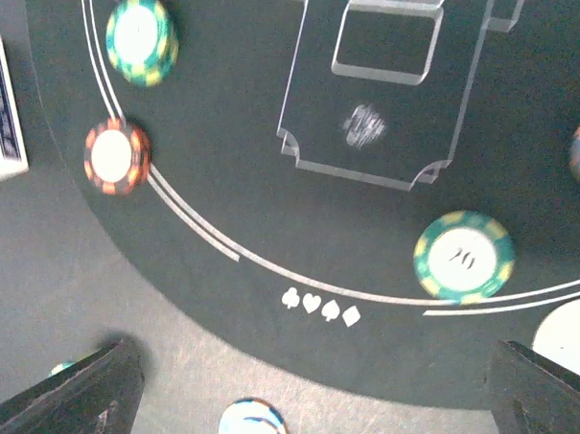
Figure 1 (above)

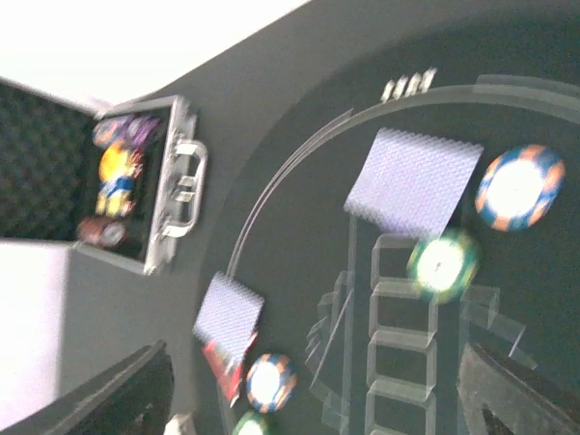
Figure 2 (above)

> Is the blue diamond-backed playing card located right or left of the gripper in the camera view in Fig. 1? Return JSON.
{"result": "left"}
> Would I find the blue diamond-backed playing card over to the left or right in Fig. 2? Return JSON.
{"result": "right"}
